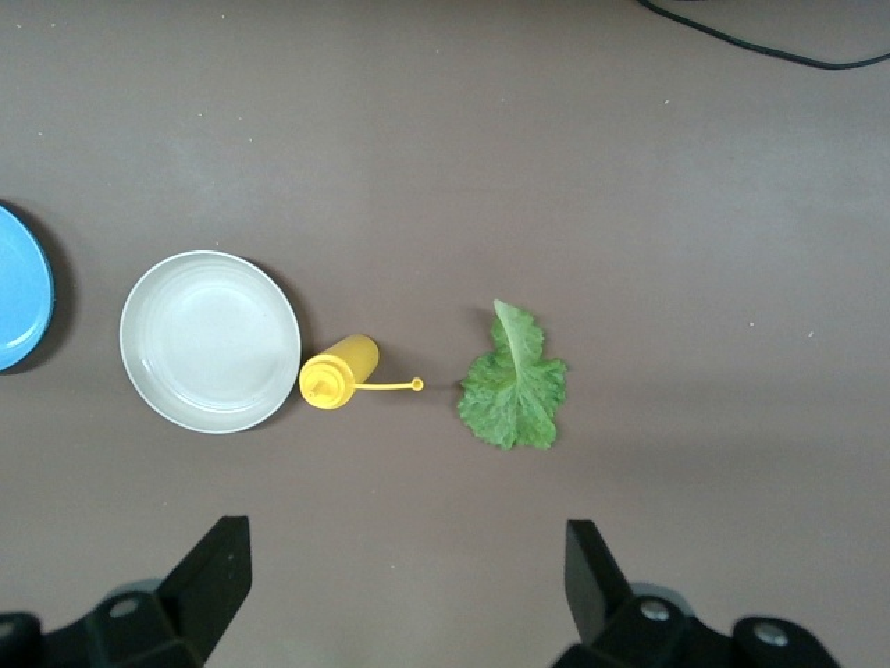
Q: Given the lettuce leaf seen at x=513, y=384 and the yellow squeeze bottle seen at x=338, y=376, return the one farther from the camera.
A: the lettuce leaf
Q: How about the beige plate seen at x=209, y=341, does it exceed 30 cm across?
A: no
Q: Between the yellow squeeze bottle seen at x=338, y=376 and the beige plate seen at x=209, y=341, how far is it (cm)? No need to be exact.
A: 23 cm
